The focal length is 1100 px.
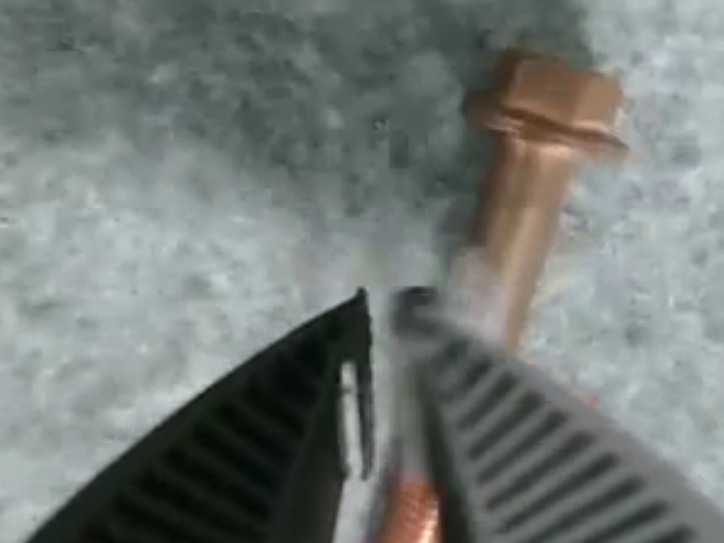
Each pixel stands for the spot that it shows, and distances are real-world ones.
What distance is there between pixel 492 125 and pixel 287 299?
33 mm

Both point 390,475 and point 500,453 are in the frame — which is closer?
point 500,453

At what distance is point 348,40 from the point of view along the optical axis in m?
0.13

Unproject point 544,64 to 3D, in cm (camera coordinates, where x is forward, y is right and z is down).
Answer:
(13.0, 2.2, -2.5)

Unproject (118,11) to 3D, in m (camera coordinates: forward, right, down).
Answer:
(0.129, -0.029, -0.031)

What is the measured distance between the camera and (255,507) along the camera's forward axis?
3.99 inches

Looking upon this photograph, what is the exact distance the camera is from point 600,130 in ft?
0.44

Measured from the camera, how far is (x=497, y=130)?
13.5 cm

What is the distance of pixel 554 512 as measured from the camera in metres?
0.10

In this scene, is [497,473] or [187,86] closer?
[497,473]

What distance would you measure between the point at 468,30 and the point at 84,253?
5.4 centimetres

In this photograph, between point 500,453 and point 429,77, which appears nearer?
point 500,453

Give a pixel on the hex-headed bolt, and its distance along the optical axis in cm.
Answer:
(544,106), 13.1 cm

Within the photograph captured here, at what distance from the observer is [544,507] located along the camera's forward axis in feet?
0.32

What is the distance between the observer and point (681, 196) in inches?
5.47

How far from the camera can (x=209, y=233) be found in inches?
5.33

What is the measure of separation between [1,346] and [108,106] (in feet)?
0.10
